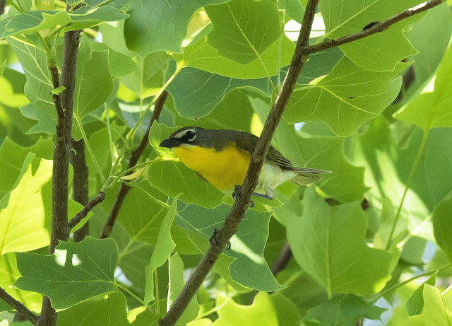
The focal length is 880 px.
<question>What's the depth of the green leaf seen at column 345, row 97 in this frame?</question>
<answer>Depth: 72.6 cm.</answer>
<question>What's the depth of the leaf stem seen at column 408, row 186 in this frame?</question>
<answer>Depth: 85.4 cm.</answer>
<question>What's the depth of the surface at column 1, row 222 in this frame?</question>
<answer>Depth: 71.9 cm.</answer>
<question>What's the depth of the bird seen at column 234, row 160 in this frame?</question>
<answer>Depth: 91.2 cm.</answer>
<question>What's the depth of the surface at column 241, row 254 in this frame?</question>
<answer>Depth: 79.7 cm.</answer>
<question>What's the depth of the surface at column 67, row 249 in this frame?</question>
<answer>Depth: 71.1 cm.</answer>
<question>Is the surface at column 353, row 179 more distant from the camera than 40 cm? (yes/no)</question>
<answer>Yes</answer>
